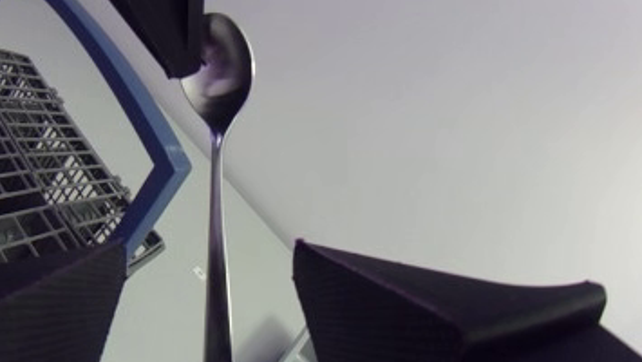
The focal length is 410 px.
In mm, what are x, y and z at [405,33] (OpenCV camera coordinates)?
(152, -240, 654)

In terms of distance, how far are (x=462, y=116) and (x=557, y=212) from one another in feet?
0.826

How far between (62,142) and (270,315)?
0.375 m

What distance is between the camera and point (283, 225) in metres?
0.744

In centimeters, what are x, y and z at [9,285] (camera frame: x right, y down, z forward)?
(-5.2, 2.0, 5.4)

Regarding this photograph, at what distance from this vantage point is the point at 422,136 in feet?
2.223

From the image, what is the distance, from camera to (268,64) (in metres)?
0.703

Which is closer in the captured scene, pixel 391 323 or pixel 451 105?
pixel 391 323

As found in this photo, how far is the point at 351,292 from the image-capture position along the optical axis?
8.0cm

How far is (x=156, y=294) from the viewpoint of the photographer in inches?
15.44

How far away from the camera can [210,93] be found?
143 mm

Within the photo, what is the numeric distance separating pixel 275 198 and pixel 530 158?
462 mm

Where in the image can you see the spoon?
(216,201)

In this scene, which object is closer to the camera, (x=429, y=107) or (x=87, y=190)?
(x=87, y=190)

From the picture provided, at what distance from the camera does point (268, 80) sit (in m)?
0.708

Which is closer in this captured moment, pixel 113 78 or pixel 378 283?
pixel 378 283

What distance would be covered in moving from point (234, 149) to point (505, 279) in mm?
557

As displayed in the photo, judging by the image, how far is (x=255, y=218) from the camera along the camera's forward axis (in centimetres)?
71.9
